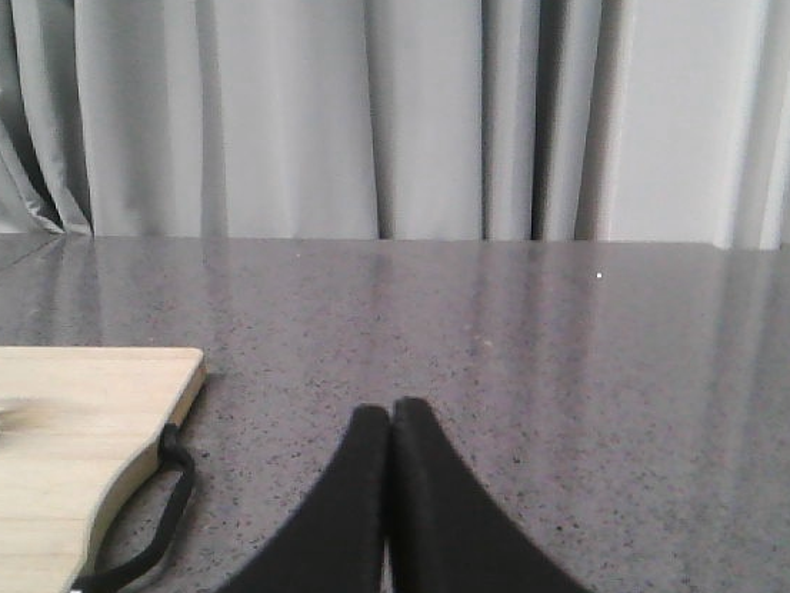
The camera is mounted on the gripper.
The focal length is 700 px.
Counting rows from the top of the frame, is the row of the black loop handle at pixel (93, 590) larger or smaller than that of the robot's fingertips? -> Larger.
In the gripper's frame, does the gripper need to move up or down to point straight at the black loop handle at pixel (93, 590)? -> Down.
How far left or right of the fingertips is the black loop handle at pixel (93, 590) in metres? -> 0.099 m to the left.
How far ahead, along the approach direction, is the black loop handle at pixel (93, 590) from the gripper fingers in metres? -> ~0.080 m.
